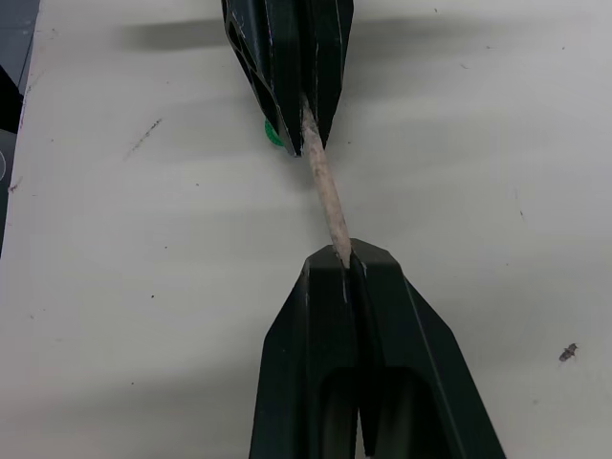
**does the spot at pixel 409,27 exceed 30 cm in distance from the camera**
No

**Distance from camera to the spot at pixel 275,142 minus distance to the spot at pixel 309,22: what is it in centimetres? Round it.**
Roughly 3 cm

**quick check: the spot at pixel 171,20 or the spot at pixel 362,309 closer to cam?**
The spot at pixel 362,309

